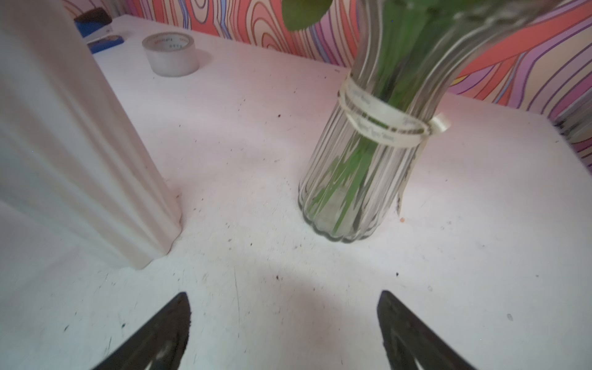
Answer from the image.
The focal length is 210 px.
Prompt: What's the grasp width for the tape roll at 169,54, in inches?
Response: 4 inches

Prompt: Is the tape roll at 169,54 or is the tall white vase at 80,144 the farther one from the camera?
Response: the tape roll

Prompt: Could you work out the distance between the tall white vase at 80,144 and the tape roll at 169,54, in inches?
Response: 15 inches

